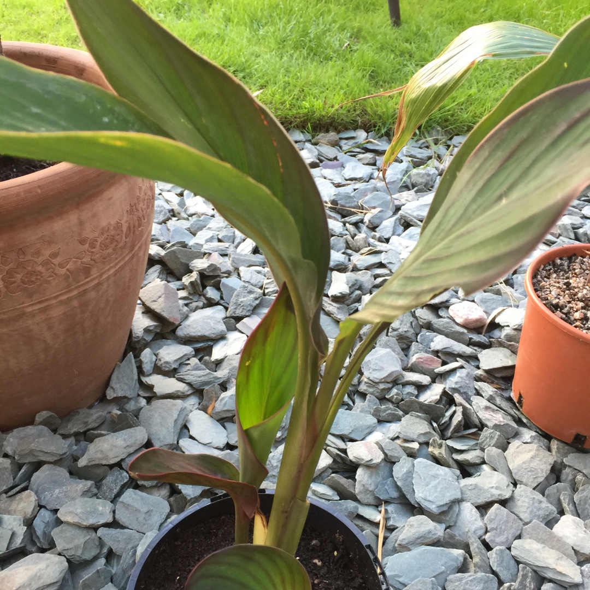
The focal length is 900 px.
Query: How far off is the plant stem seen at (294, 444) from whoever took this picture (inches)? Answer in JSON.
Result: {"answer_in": 34.8}
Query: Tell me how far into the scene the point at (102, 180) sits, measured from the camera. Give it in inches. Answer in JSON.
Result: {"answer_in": 47.2}
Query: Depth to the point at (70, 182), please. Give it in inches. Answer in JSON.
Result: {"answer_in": 45.4}
